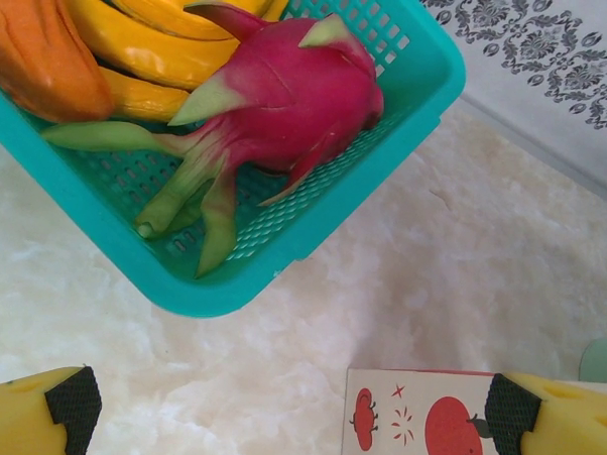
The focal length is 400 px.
How far do I need to slide sideways to line up with the teal basket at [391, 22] (m)? Answer: My estimate is 0.070 meters right.
Distance, please: fingertips to the dragon fruit. Use m. Answer: 0.179 meters.
If I want the jaws centered on the teal basket vertically in the wrist view, how far up or down do I go (m)? Answer: 0.092 meters up.
how far forward along the gripper's pointing direction is the teal basket relative to the finger tips
Use m. Answer: Around 0.253 meters forward.
